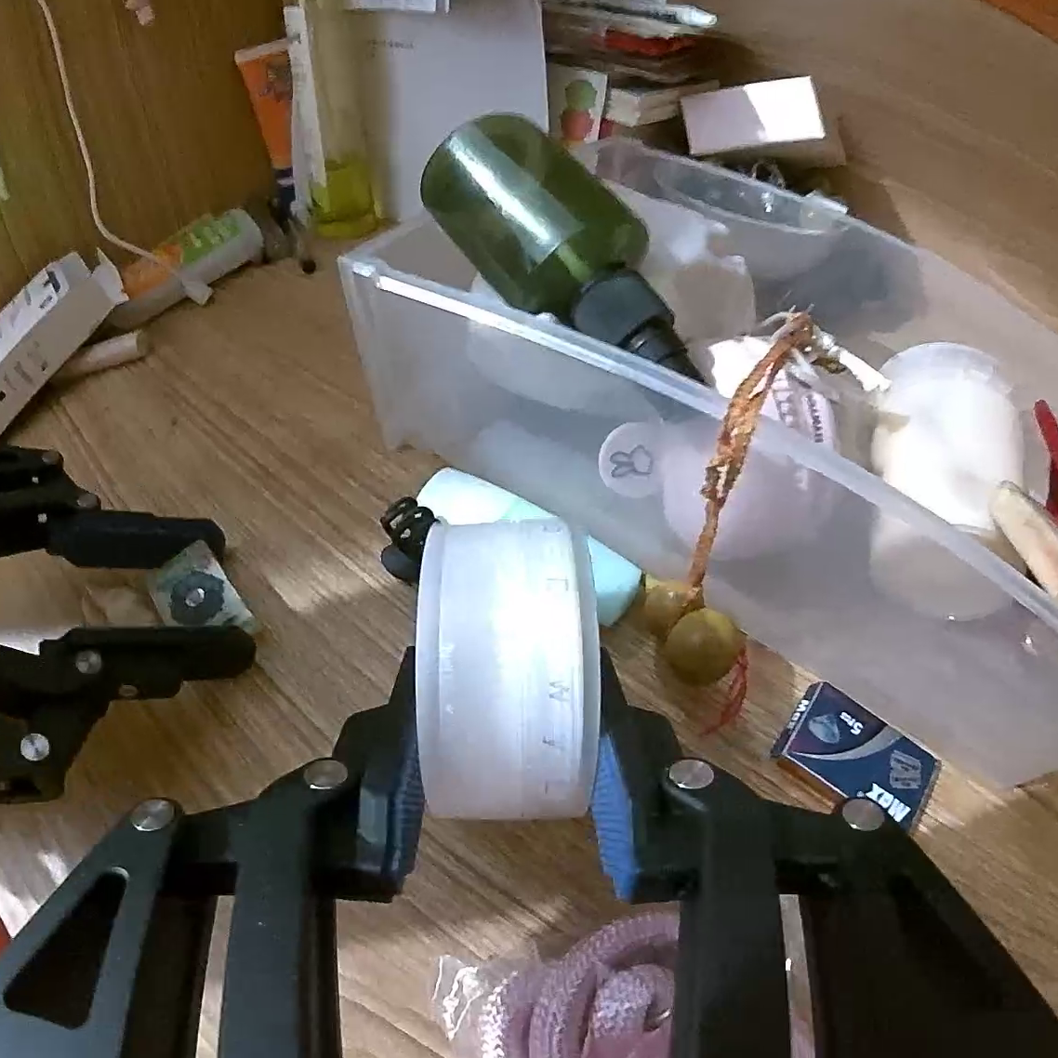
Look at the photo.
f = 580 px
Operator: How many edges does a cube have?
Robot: Twelve edges.
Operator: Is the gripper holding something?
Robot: Yes, it is.
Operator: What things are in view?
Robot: There is a clear plastic bin, a green bottle with a black top, a white round container, a small dark blue box, a beaded cord, a pink rope and a white box, among other things.
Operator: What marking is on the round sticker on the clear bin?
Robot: It has a simple line drawing of a bunny face.
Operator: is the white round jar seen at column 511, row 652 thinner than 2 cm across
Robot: no
